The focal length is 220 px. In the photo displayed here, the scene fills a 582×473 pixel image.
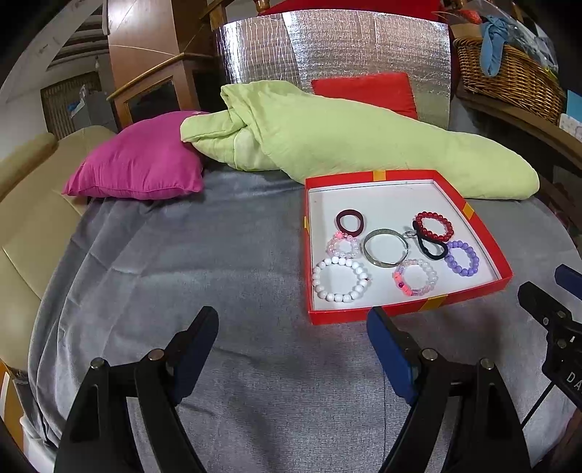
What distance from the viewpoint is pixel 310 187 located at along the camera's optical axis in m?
0.400

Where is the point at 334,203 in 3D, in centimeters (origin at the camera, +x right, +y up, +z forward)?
(7.4, 7.8, 36.8)

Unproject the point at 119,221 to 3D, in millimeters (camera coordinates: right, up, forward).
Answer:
(-401, 67, 406)

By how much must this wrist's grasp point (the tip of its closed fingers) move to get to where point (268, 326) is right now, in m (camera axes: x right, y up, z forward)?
(-0.024, -0.047, 0.098)

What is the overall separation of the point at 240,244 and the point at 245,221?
0.066m

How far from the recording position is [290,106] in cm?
36.9

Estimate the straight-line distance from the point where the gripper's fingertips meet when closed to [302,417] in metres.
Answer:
0.113

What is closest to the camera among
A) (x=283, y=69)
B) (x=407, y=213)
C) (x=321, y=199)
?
(x=407, y=213)

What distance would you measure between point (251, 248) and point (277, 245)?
0.127ft

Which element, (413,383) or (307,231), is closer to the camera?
(413,383)

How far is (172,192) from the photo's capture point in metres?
0.427

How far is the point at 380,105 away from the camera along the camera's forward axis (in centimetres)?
68.4

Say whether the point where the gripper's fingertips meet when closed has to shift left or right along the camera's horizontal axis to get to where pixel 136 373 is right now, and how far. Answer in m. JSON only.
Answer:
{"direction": "left", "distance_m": 0.055}

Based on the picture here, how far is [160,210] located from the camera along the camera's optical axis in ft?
1.583

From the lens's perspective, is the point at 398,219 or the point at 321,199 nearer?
the point at 398,219

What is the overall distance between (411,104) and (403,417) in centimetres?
97.6

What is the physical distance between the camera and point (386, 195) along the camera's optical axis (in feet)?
1.178

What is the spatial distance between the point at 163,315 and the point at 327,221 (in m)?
0.274

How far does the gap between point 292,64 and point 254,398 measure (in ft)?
3.407

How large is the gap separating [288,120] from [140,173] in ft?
1.117

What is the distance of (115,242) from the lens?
0.386 metres

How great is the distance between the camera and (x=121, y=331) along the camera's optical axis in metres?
0.236

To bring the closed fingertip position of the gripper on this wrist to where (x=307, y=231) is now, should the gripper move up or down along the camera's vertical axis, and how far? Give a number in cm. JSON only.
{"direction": "up", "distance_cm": 5.9}

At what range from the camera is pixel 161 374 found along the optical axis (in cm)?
6.2

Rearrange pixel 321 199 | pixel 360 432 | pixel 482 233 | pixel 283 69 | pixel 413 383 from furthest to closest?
pixel 283 69 → pixel 321 199 → pixel 482 233 → pixel 360 432 → pixel 413 383

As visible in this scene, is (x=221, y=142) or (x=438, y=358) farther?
(x=221, y=142)

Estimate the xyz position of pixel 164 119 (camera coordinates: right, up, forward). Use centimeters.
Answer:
(-35.4, 36.5, 47.6)
